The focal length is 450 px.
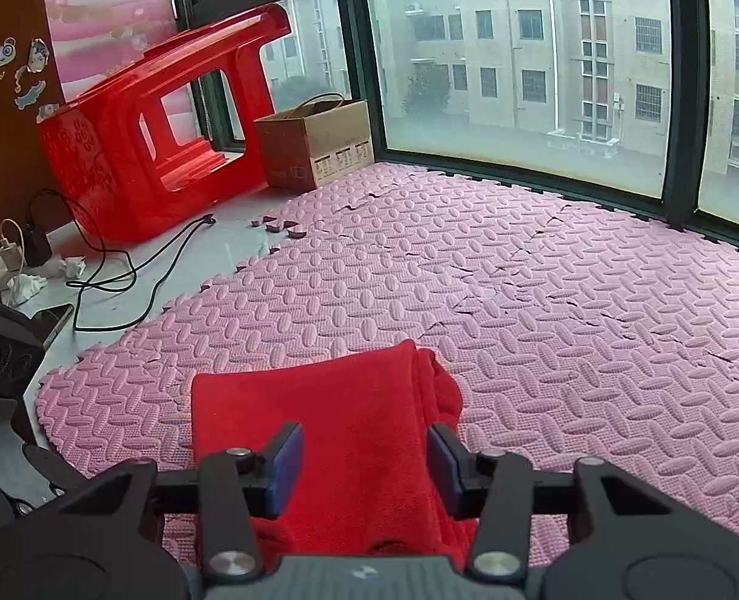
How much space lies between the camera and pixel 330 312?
43.3cm

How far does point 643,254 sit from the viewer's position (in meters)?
0.461

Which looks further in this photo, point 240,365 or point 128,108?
point 128,108

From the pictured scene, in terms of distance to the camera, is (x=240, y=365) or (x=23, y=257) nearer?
(x=240, y=365)

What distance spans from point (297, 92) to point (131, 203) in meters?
0.501

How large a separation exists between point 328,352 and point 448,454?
0.920ft

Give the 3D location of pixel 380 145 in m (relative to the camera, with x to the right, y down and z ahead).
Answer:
(0.022, -0.314, 0.877)

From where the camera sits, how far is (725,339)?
0.321 meters

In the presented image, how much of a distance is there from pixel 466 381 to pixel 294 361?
0.469ft

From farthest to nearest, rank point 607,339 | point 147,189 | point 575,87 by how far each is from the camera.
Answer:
point 147,189 > point 575,87 > point 607,339

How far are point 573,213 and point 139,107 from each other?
0.680 metres

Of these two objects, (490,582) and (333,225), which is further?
(333,225)

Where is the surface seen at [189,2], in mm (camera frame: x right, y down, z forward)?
(-507, -861, 1010)

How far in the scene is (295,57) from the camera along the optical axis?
35.83 inches

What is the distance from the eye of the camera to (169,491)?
82 millimetres

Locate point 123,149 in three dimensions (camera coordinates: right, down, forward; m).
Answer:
(-0.387, -0.244, 0.610)

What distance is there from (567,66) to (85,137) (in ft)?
2.503

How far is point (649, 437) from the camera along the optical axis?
0.256 metres

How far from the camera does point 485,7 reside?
1.977 ft

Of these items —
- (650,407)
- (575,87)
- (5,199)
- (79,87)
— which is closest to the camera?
(650,407)

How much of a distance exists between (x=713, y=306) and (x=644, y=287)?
3.25 inches

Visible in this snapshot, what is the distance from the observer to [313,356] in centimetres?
37.6

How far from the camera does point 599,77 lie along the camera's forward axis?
0.547 metres
